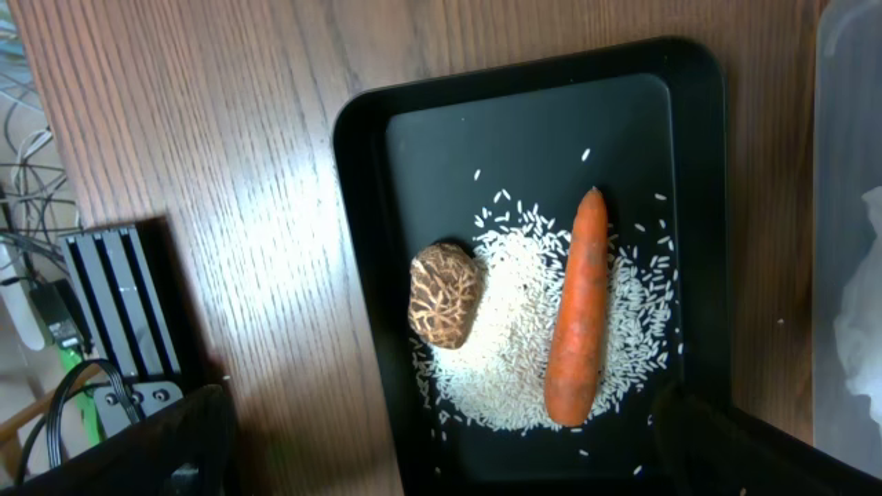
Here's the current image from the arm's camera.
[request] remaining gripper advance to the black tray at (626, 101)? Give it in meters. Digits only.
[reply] 0.177
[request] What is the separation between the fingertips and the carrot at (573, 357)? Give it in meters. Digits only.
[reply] 0.172
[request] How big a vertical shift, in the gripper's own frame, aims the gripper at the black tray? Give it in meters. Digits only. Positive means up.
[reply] 0.039
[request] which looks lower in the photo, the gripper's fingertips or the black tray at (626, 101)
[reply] the gripper's fingertips
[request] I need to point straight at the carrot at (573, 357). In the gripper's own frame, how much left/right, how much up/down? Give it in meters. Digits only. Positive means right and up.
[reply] (0.073, -0.091)
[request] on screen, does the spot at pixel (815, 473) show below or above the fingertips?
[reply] below
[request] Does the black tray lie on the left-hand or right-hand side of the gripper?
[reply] right
